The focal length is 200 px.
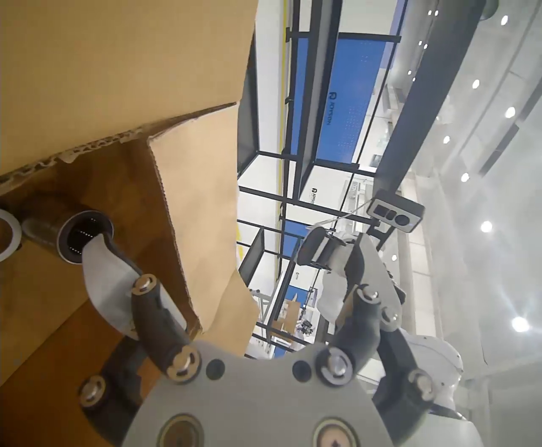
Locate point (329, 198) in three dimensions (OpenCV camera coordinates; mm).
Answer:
(1245, -506, 3566)

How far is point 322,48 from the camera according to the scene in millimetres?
597

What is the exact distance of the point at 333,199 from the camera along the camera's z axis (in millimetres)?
3561

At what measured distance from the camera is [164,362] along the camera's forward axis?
0.203 ft

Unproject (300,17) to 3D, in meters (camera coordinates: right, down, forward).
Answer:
(0.438, -2.239, 2.021)

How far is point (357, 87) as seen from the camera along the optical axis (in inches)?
87.61

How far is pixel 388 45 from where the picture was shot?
1882mm

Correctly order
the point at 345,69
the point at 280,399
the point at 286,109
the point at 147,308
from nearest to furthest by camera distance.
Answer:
1. the point at 280,399
2. the point at 147,308
3. the point at 345,69
4. the point at 286,109

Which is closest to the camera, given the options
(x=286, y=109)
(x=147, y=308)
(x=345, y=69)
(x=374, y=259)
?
(x=147, y=308)

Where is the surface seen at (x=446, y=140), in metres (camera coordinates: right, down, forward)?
(4.173, -1.944, 4.254)

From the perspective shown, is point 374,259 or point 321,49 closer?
point 374,259

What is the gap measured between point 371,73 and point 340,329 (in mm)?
2895

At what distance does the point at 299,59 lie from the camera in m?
2.307

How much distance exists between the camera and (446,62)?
17.34 inches

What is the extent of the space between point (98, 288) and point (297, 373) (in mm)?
78

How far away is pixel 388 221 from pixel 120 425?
33.1cm

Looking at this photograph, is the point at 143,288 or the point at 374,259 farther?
the point at 374,259

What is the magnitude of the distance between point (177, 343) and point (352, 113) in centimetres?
302.9

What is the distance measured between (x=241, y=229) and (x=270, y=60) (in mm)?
1876

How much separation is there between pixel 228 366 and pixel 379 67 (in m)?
2.920

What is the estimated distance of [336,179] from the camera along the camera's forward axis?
10.800 ft

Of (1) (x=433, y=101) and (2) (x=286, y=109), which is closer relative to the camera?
(1) (x=433, y=101)

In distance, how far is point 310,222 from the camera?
4.016 m
